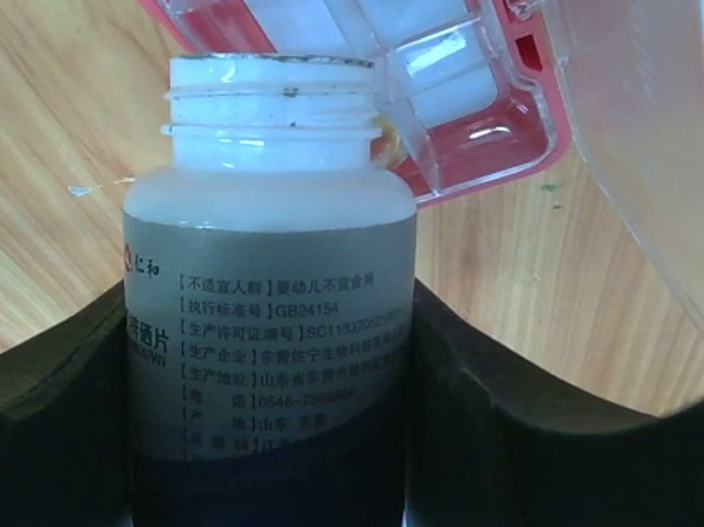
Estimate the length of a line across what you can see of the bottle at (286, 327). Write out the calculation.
True size ≈ 4.5 cm
Opposite edges: (128, 327), (409, 327)
Apparent size = 409 − 128 = 281 px
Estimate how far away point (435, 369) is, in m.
0.09
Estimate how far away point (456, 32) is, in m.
0.14
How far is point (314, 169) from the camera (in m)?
0.10
